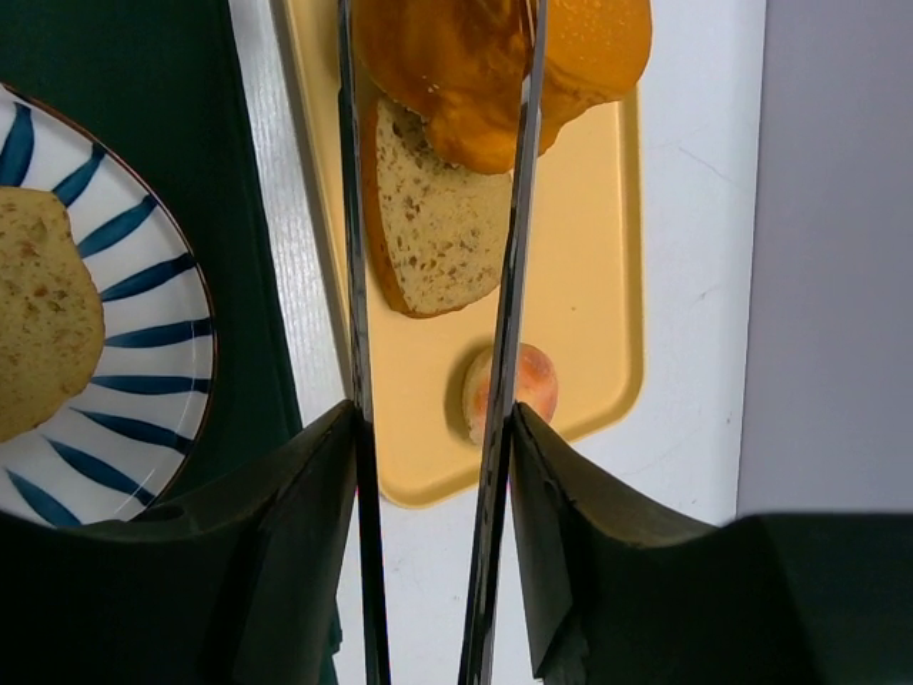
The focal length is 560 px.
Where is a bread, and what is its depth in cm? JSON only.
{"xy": [36, 336], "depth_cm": 19.6}
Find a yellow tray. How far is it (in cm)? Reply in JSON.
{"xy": [585, 286], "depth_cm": 38.1}
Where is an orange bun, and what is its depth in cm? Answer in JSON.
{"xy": [485, 72], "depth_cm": 22.1}
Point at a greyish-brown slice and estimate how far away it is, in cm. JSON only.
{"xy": [428, 229], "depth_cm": 28.3}
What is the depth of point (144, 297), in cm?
23.2
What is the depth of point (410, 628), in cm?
36.4
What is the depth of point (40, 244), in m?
0.192
